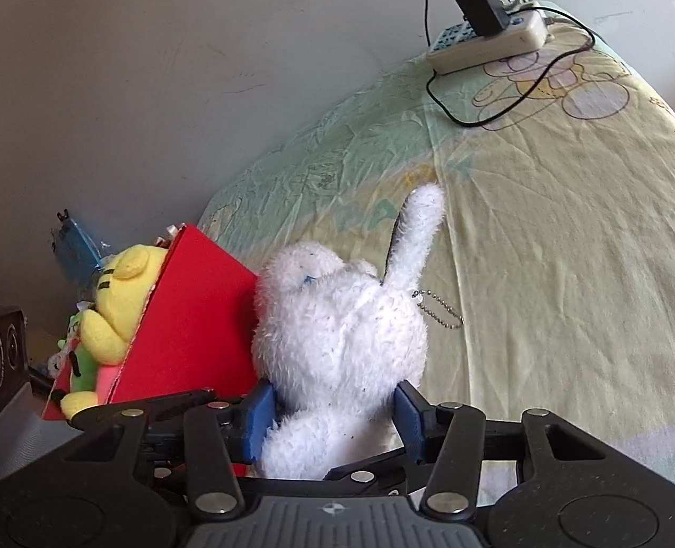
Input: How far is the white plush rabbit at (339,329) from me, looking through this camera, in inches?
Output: I'd estimate 5.2 in.
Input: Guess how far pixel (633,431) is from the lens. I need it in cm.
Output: 13.6 cm or so.
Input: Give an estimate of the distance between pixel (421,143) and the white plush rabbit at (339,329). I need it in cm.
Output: Looks like 32.8 cm.
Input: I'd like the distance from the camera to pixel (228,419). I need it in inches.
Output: Somewhere near 3.8 in.
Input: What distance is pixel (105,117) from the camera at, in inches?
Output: The depth is 27.9 in.
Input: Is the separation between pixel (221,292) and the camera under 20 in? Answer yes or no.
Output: yes
